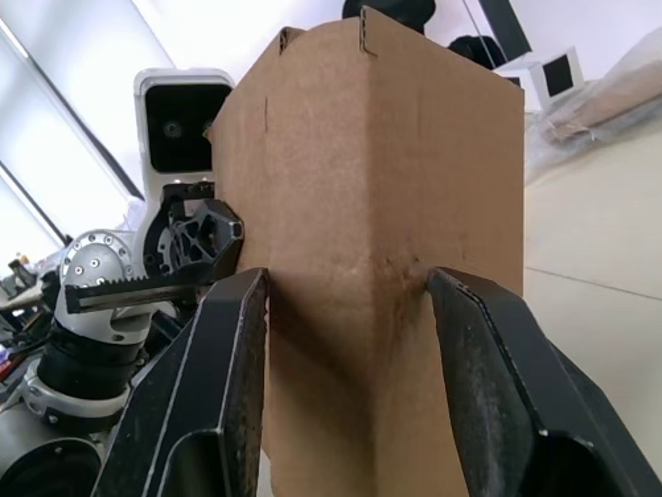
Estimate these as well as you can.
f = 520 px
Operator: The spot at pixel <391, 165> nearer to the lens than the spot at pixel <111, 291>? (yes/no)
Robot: Yes.
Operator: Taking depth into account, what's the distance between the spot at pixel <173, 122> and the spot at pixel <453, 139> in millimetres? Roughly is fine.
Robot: Around 161 millimeters.
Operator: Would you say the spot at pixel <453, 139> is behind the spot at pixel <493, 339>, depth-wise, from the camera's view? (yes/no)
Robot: Yes.
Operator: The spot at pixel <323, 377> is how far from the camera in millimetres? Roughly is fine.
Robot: Around 98 millimeters.
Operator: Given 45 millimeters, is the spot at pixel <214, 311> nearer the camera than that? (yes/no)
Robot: No.
